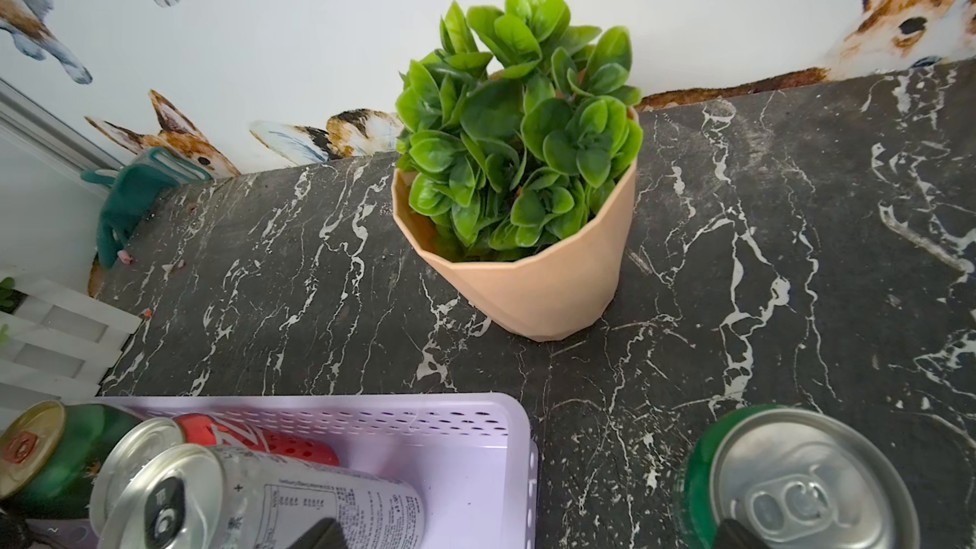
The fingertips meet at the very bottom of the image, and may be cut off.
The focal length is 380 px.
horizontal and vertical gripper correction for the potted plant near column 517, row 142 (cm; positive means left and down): [1, -8]
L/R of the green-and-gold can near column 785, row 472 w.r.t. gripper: right
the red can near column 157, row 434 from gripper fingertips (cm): 23
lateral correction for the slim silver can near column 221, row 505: left
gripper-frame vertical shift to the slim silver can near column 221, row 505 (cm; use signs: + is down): 3
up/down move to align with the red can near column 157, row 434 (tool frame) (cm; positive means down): 5
